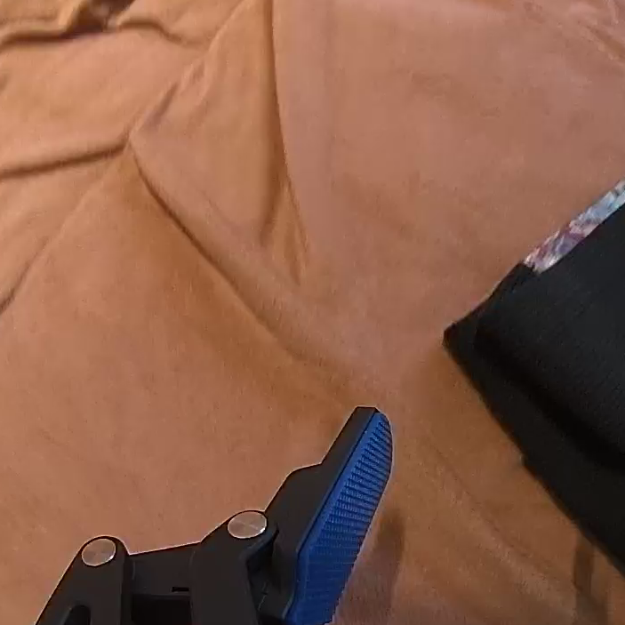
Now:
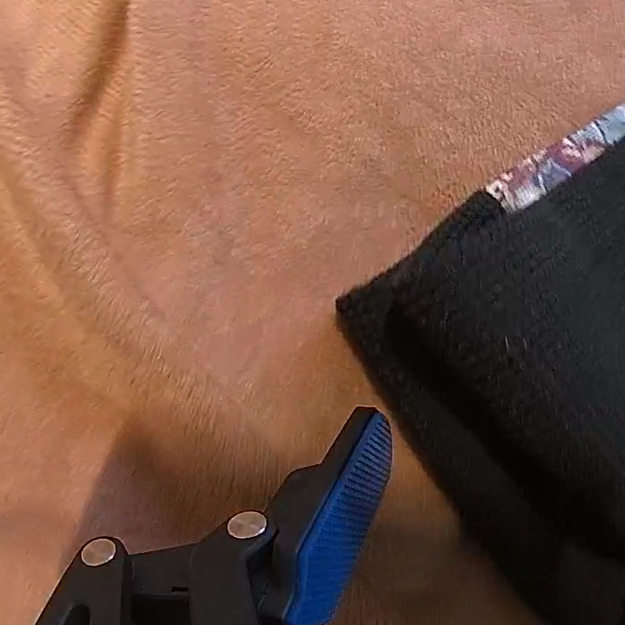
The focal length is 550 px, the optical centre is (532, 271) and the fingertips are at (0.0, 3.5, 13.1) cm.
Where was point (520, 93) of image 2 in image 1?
[540, 195]
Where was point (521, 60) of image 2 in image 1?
[538, 172]
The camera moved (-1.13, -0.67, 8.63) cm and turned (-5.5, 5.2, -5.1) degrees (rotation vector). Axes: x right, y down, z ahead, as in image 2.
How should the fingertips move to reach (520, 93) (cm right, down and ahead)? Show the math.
In image 1: (540, 195)
Lens distortion: too large to triangulate
Depth by eye: about 14.9 cm
Right of the camera: about -0.3 cm
Down from the camera: about -5.0 cm
From the fingertips = (right, down, depth) - fingertips = (-0.3, -5.0, 14.9) - (0.0, 3.5, 13.1) = (-0.3, -8.5, 1.8) cm
Would closing now pinch that exact spot? no
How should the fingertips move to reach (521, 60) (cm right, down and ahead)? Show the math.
In image 1: (538, 172)
Lens distortion: too large to triangulate
Depth by eye: about 15.2 cm
Right of the camera: about -0.3 cm
Down from the camera: about -6.2 cm
From the fingertips = (right, down, depth) - fingertips = (-0.3, -6.2, 15.2) - (0.0, 3.5, 13.1) = (-0.3, -9.7, 2.1) cm
Would closing now pinch that exact spot? no
